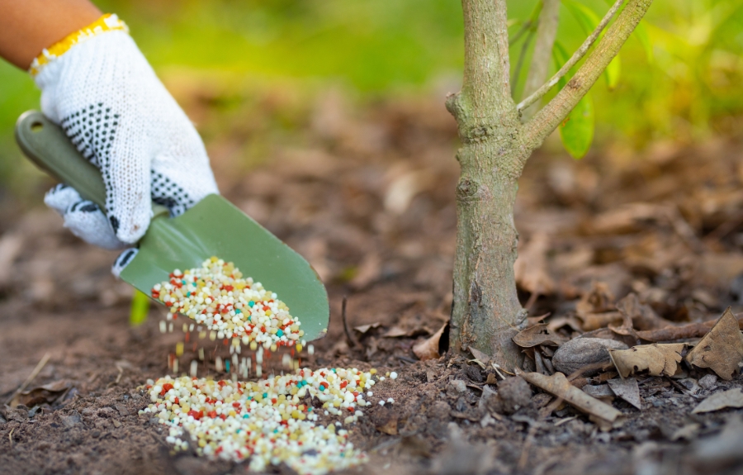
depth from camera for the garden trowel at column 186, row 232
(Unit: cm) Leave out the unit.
62.7
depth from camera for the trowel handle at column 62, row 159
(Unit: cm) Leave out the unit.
61.7
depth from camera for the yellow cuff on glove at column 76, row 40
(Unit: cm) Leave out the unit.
60.4
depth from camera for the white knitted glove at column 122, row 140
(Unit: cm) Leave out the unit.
59.8
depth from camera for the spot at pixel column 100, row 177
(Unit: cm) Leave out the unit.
62.1
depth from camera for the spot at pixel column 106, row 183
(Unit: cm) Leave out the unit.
60.3
